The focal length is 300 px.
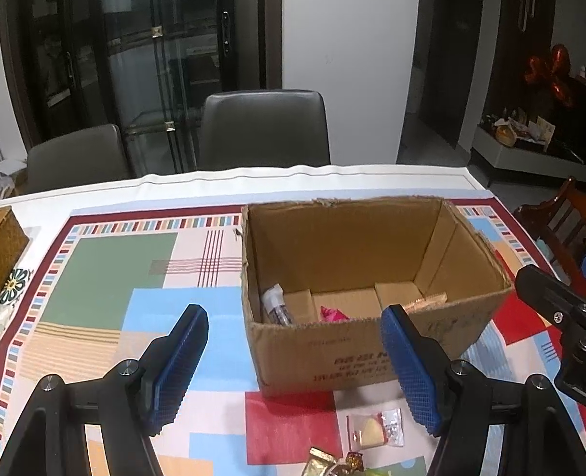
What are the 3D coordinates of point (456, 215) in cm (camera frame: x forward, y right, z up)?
(29.3, 18.1, 2.4)

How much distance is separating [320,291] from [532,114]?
9.134ft

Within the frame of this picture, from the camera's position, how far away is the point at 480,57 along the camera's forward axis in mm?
1807

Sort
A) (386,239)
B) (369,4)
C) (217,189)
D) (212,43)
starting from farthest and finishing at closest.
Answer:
(212,43) > (369,4) > (217,189) > (386,239)

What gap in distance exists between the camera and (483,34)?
167.2 cm

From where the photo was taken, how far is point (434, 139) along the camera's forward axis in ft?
8.73

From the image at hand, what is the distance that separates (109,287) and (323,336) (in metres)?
0.36

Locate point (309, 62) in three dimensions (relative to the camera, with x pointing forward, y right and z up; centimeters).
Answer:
(110.4, 7.1, 74.5)

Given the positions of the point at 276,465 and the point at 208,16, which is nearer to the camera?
the point at 276,465

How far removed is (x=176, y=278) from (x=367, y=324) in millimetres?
310

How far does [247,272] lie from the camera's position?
231 millimetres

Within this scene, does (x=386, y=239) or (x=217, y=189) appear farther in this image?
(x=217, y=189)

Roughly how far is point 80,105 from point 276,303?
65.40 inches

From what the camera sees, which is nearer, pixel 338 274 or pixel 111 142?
pixel 338 274

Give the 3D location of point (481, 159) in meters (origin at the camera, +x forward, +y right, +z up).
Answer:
(2.091, 1.602, 0.656)

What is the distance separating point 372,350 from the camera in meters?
0.22

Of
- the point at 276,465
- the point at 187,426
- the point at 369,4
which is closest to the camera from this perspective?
the point at 276,465

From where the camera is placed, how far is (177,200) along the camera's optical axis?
1.840ft

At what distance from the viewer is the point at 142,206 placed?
1.797 ft

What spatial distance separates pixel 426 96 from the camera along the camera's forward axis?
115.33 inches

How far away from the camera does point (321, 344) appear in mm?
206

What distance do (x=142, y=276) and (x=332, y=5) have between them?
3.914 ft

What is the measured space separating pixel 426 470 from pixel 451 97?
10.286 ft
